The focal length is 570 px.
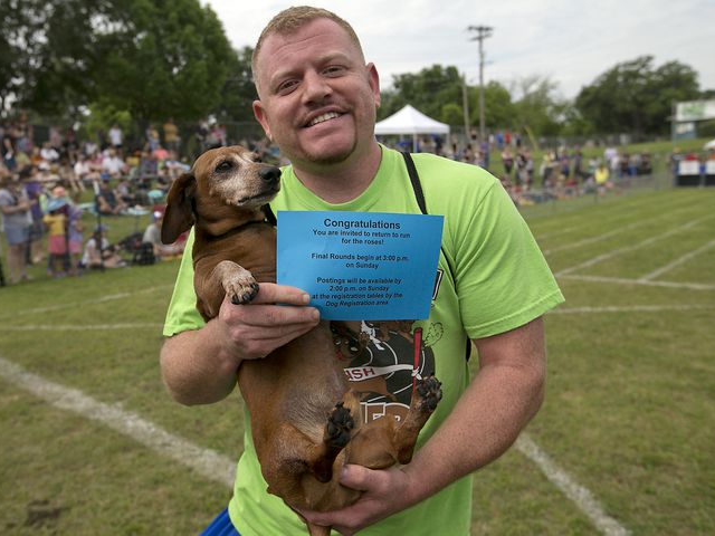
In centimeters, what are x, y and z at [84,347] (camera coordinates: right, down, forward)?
(-335, 98, 696)

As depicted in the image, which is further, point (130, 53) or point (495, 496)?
point (130, 53)

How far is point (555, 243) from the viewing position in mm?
13725

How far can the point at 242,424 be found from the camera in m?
4.81

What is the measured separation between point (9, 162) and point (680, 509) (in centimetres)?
2026

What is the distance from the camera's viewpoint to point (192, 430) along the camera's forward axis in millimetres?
4765

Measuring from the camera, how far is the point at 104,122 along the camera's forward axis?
41224 millimetres

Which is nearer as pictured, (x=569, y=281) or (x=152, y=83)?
(x=569, y=281)

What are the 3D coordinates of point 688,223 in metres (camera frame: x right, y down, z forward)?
(9.63, -1.28, 16.50)

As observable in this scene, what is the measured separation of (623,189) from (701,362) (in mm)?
27060

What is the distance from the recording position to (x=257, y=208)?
1967 millimetres

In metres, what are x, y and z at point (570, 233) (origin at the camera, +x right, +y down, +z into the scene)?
(5.73, -0.92, 15.27)

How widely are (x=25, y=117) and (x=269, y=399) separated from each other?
25314 millimetres

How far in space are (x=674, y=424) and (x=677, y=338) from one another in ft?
7.71

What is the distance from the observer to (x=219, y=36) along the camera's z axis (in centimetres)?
4346

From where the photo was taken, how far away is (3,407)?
5339mm

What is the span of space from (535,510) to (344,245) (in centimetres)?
292

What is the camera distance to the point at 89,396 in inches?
216

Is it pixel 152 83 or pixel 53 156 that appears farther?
pixel 152 83

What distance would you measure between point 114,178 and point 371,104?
1746 cm

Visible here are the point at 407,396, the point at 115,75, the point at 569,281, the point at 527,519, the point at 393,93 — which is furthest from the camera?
the point at 393,93

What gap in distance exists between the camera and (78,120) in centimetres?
4558

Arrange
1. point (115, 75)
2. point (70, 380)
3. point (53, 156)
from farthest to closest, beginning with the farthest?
point (115, 75) → point (53, 156) → point (70, 380)
